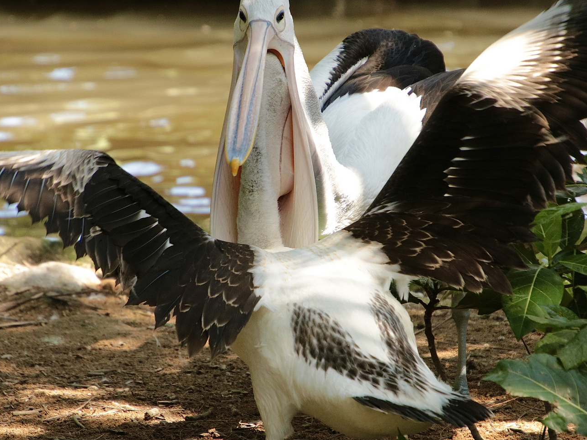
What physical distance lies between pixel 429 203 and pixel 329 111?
12.9ft

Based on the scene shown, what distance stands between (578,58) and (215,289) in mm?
1439

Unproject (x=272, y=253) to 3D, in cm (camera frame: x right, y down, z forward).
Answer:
(-7, 12, 530)

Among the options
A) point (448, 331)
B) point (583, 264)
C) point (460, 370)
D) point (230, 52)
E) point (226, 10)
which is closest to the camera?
point (583, 264)

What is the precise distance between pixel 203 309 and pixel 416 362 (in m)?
0.74

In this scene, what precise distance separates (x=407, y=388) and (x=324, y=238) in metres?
0.97

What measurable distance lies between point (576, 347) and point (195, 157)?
1056cm

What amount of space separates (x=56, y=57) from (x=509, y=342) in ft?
59.1

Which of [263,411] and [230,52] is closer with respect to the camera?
[263,411]

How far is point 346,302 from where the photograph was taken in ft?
16.1

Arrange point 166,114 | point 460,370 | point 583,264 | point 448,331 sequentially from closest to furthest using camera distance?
point 583,264 < point 460,370 < point 448,331 < point 166,114

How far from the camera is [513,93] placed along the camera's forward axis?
16.0 feet

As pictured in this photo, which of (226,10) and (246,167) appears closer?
(246,167)

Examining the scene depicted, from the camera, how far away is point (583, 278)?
16.6 ft

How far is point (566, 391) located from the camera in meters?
4.27

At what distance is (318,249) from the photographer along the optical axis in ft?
17.4

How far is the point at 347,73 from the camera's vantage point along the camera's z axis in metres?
9.84

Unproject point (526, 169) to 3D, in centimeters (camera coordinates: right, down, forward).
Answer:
(73, -16, 481)

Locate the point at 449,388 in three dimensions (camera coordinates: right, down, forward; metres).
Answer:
(0.49, 0.53, 4.83)

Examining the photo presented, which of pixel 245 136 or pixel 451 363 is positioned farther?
pixel 451 363

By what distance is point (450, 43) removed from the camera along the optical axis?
25.4m

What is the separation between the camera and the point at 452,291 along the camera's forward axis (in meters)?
6.21

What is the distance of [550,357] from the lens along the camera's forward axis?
4337 millimetres
